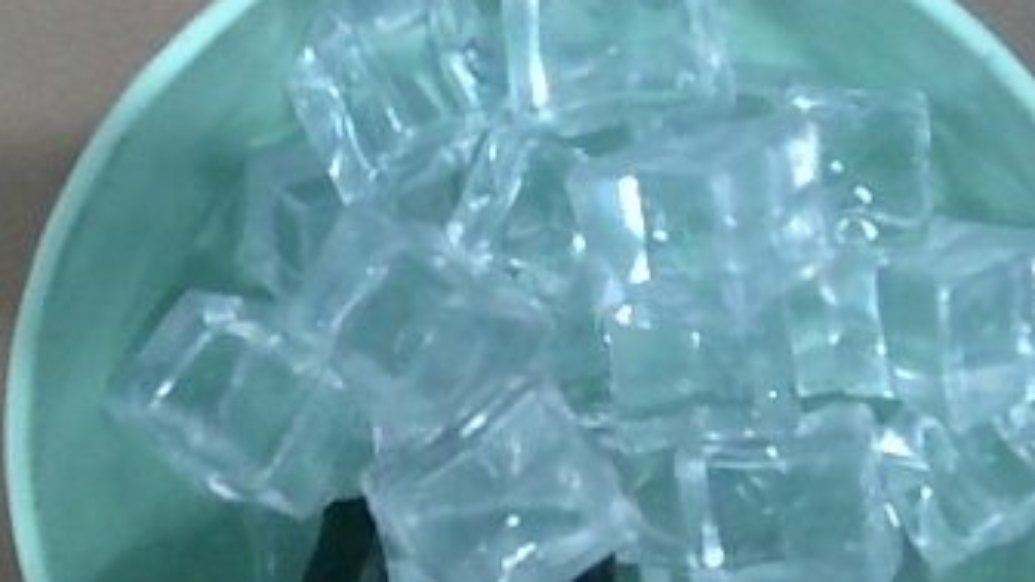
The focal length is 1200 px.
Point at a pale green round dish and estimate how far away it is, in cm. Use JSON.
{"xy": [118, 546], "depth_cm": 14.9}
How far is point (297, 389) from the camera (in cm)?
15.1
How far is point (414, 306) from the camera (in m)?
0.148
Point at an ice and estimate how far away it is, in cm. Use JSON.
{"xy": [611, 26], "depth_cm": 14.6}
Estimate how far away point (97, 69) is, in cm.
18.6
